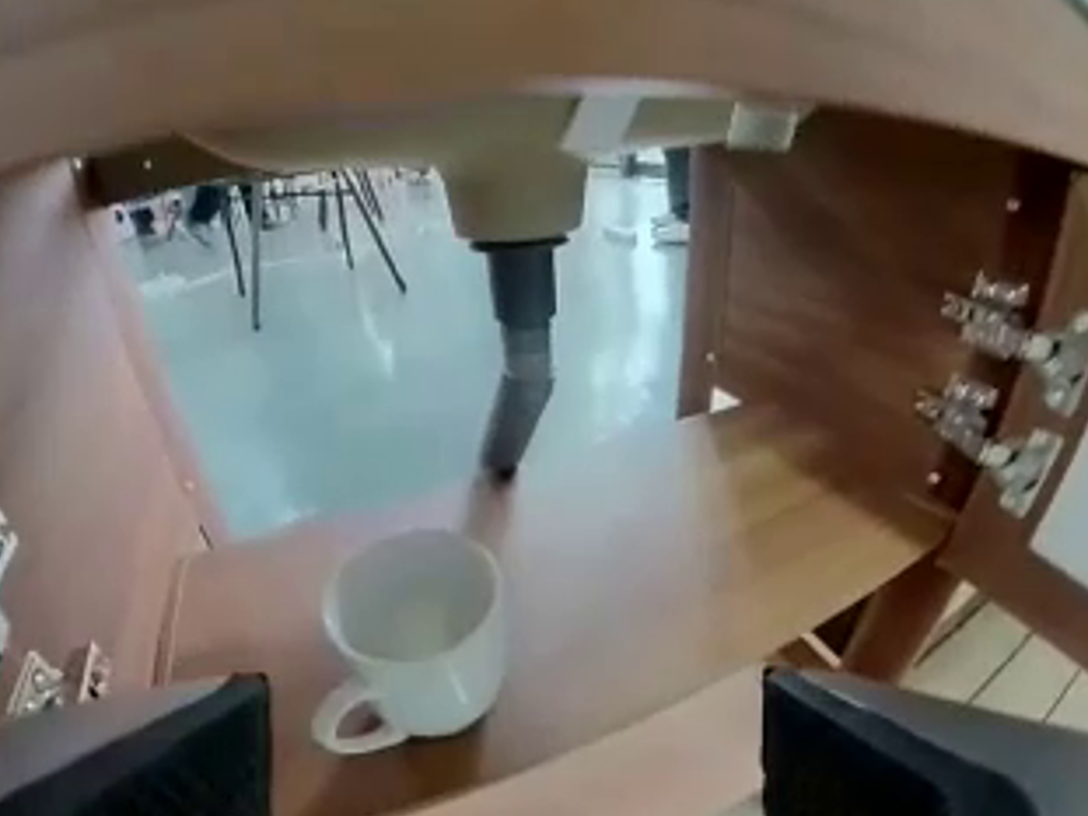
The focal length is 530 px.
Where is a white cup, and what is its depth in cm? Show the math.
Position in the image: (414, 639)
Opposite edges: (412, 530), (412, 737)
Size in the image = 737 - 530 = 207 px
True size ≈ 9.3 cm
Distance from the camera = focal length * true size / size in the image = 530 * 9.3 / 207 = 23.8 cm
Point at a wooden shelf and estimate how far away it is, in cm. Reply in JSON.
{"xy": [718, 548], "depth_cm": 33.2}
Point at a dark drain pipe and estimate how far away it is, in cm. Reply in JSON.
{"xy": [519, 355], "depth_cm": 30.6}
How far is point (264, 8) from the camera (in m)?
0.060
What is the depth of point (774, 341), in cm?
47.3
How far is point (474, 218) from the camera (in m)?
0.253
